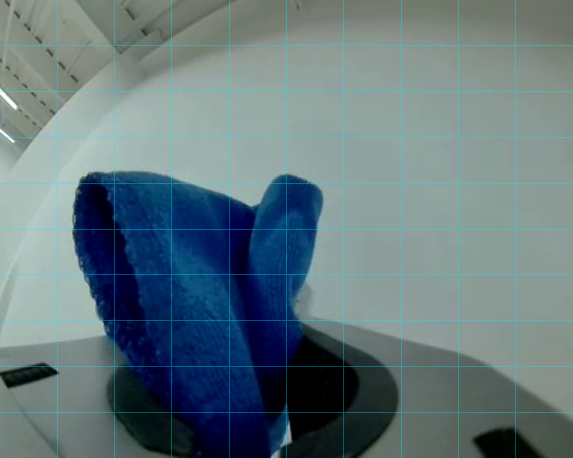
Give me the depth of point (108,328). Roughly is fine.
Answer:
Approximately 5 centimeters.
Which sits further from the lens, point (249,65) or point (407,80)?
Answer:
Point (249,65), I'd say.
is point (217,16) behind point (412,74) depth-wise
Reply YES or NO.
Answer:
YES
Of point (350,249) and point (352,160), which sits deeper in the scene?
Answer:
Farther: point (352,160)
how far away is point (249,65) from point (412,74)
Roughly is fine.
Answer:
About 40 centimeters.
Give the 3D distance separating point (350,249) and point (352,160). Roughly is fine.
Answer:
~9 centimeters
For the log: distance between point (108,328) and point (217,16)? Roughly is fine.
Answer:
approx 150 centimeters
